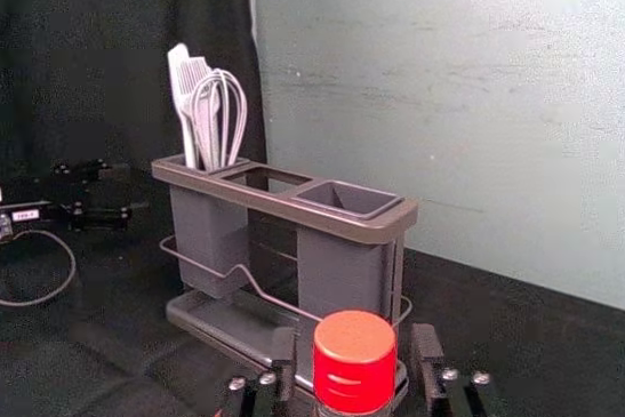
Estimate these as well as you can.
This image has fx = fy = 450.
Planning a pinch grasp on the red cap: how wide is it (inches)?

1.1

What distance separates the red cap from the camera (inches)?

5.6

